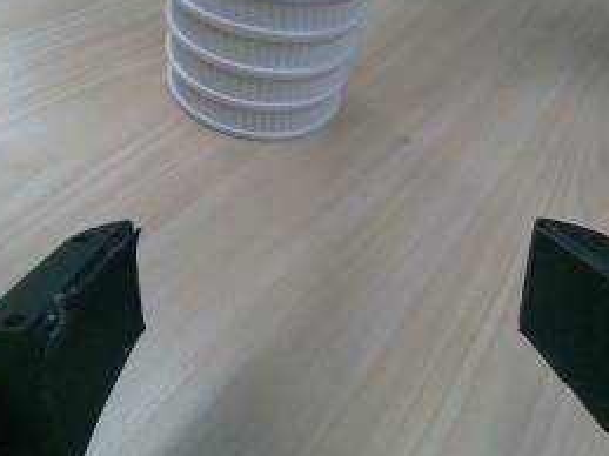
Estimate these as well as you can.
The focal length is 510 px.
the spot at pixel x=372, y=139 observed depth: 22.3cm
depth of the spot at pixel x=541, y=62: 29.7cm
the spot at pixel x=114, y=219 observed depth: 17.1cm
the spot at pixel x=55, y=337 depth from viewpoint: 6.4cm
closer to viewer the spot at pixel x=92, y=163 vs the spot at pixel x=19, y=12: The spot at pixel x=92, y=163
the spot at pixel x=114, y=219 / the spot at pixel x=55, y=337 distance: 11.3cm
3D distance between the spot at pixel x=318, y=3 and the spot at pixel x=92, y=163: 9.9cm
